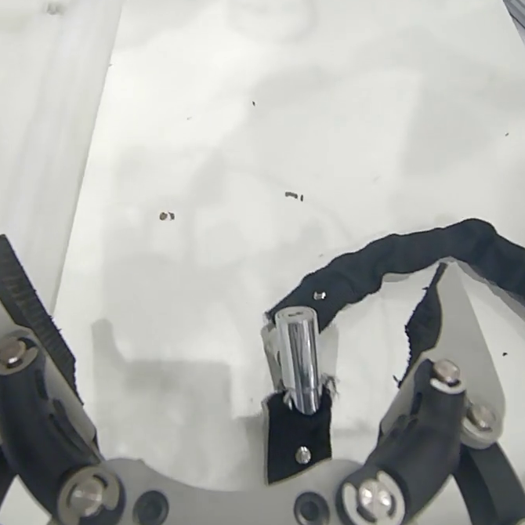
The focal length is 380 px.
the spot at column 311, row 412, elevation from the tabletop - 2.8 cm
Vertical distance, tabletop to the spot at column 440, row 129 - 0.0 cm
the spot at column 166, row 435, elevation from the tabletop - 0.0 cm
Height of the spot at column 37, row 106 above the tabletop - 3.0 cm
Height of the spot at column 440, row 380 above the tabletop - 12.7 cm
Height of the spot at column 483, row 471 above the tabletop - 12.8 cm
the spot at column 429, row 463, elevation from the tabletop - 13.3 cm
